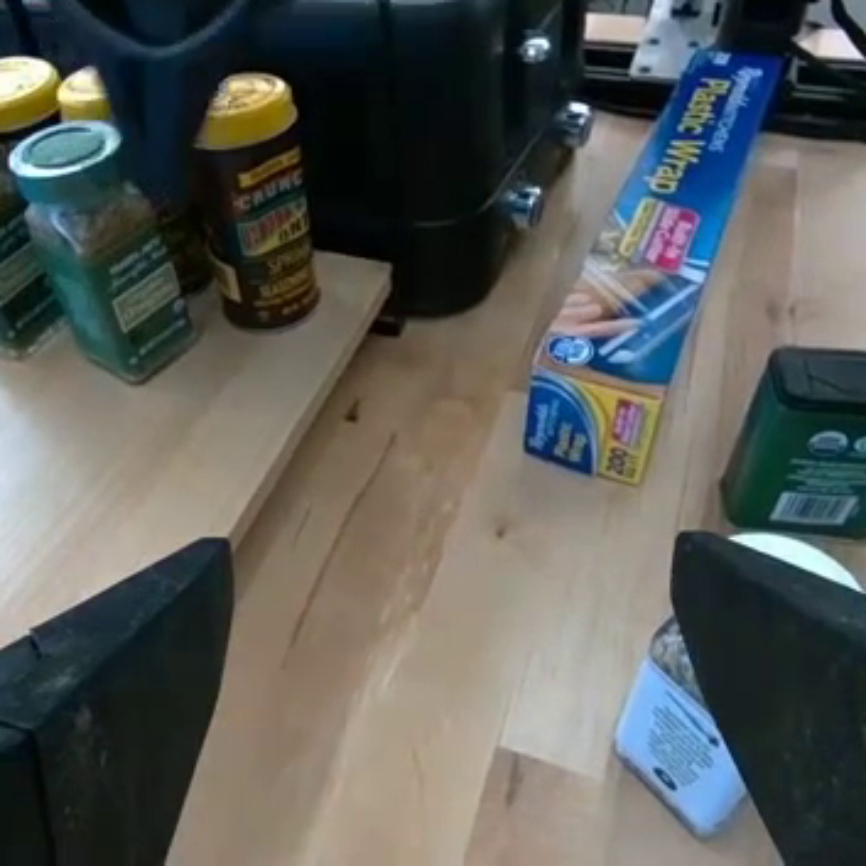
1. Suppose the photo is turned upside down. Does the white-lidded jar @ (673, 751) end up nearer the bottom than the yellow-lidded jar @ (8, 84)?
a. yes
b. no
b
2. With a horizontal ruler's zero at the left edge of the photo, which has the larger reading, the yellow-lidded jar @ (8, 84) or the white-lidded jar @ (673, 751)?
a. the yellow-lidded jar
b. the white-lidded jar
b
3. Taking image rows numbered from the bottom, is the row of the yellow-lidded jar @ (8, 84) minus the row of the white-lidded jar @ (673, 751) positive or negative?
a. positive
b. negative
a
4. Numbering the items starting from the image's right edge, which gets number 1, the yellow-lidded jar @ (8, 84) or the white-lidded jar @ (673, 751)?
a. the white-lidded jar
b. the yellow-lidded jar
a
